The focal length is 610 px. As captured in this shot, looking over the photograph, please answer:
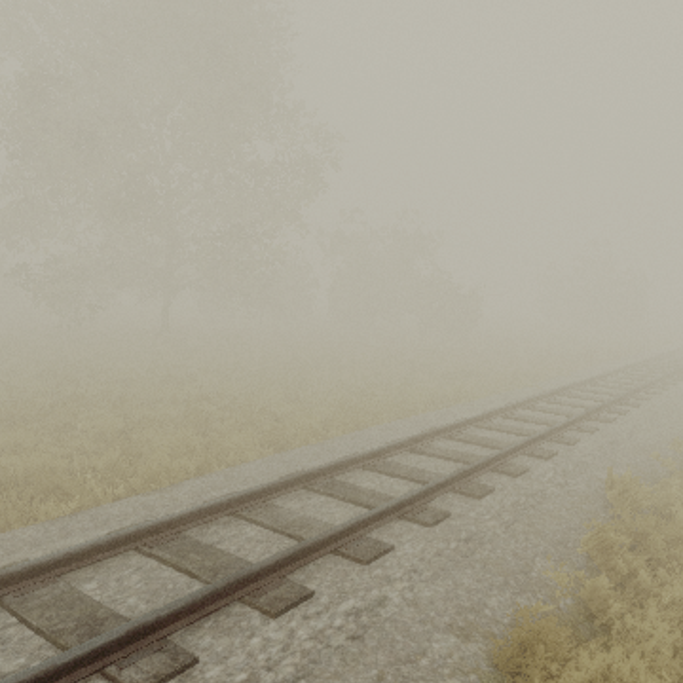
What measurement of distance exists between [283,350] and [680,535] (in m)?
19.8

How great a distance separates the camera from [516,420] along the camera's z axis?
12.6 meters

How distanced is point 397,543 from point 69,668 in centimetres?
330

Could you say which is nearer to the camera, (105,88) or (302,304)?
(105,88)

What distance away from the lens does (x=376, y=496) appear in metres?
7.86

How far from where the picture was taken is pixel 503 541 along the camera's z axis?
6.96m

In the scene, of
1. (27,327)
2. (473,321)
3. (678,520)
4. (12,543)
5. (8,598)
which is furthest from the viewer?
(473,321)

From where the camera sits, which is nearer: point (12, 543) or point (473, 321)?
point (12, 543)

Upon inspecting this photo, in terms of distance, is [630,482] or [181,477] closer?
[630,482]

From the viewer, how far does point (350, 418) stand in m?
13.1

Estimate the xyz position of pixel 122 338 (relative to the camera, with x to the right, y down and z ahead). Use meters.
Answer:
(-9.01, -0.06, 26.98)

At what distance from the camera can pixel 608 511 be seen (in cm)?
804

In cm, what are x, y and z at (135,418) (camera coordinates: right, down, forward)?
(-410, 159, 1301)

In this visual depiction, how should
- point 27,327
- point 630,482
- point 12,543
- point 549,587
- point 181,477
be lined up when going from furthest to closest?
1. point 27,327
2. point 181,477
3. point 630,482
4. point 12,543
5. point 549,587

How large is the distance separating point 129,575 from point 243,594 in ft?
4.01

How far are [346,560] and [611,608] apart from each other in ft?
8.90

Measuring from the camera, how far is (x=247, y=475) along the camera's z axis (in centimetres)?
930

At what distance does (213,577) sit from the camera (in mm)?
5729

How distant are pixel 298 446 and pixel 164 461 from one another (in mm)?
2776

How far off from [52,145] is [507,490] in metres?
20.9

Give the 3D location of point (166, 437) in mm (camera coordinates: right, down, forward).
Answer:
(-3015, 1713, 11184)

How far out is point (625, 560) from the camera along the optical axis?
6.64 metres
